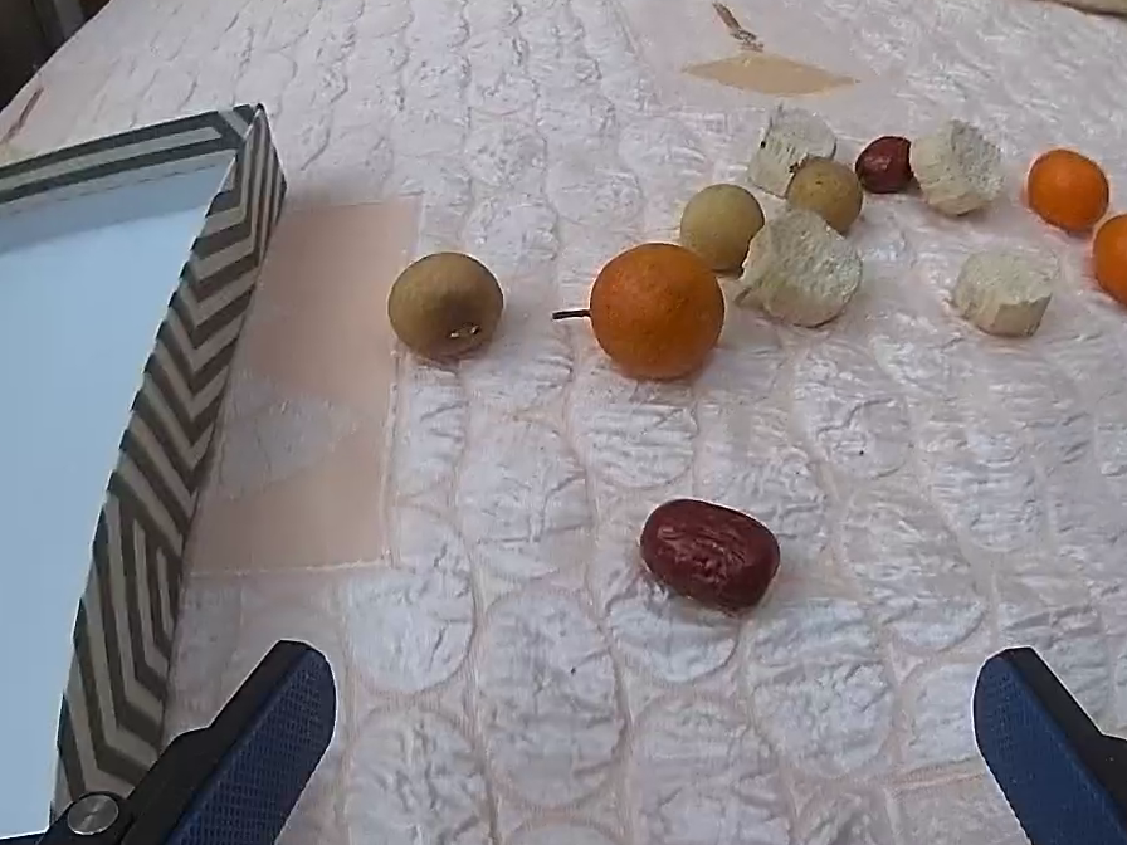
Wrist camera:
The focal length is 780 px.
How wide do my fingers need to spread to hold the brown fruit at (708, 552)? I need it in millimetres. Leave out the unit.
19
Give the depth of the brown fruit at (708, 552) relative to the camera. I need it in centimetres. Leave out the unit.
14.9
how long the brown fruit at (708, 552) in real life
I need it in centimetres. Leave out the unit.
2.8
